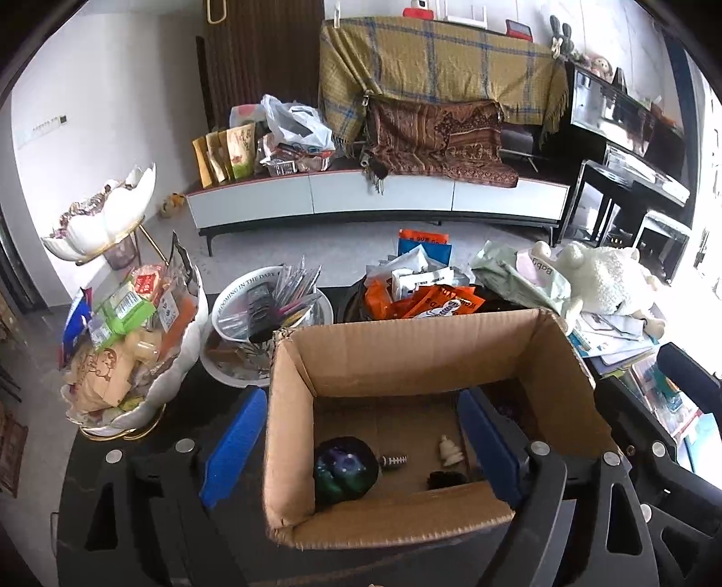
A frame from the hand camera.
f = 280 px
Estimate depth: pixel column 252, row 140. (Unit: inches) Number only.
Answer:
43.1
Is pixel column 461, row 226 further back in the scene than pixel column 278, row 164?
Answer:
Yes
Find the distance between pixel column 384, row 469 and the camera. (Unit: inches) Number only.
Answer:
10.0
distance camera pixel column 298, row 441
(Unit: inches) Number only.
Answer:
7.4
